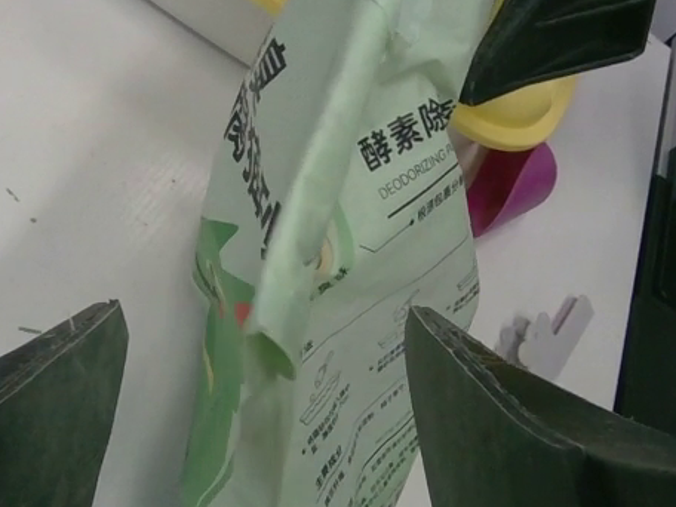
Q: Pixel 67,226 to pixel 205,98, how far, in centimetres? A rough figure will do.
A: 13 cm
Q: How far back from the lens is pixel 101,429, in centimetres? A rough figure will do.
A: 12 cm
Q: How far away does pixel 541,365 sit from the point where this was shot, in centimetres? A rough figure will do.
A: 44 cm
